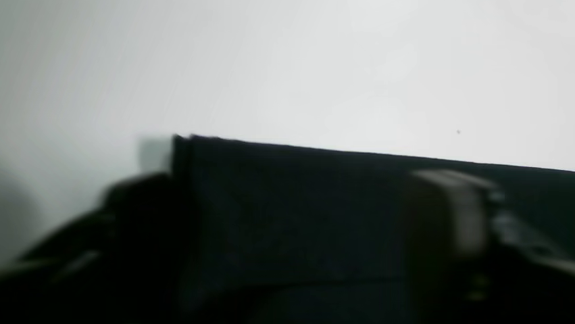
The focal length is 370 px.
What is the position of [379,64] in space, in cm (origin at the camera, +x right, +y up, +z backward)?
(6.6, 6.9, -27.1)

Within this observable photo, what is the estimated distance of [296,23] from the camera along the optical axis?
0.906 feet

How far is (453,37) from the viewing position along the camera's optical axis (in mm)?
285

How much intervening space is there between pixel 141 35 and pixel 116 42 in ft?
0.056

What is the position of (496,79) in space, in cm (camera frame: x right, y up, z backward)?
(15.6, 6.1, -27.6)

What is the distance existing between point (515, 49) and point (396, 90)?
106 mm

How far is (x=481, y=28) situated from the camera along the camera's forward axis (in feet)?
0.950

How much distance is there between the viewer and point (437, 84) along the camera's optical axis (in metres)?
0.270

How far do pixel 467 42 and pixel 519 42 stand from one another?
44 mm

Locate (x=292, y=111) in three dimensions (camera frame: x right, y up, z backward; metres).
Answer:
(0.003, 0.034, -0.253)

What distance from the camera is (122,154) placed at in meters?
0.234

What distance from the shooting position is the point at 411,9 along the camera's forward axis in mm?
290

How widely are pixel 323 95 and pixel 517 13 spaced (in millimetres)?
177

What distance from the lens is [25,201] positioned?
8.66 inches

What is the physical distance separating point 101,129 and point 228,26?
0.112 meters

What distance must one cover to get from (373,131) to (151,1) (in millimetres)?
180

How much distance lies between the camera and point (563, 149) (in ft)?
0.858

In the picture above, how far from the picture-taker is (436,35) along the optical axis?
0.932ft
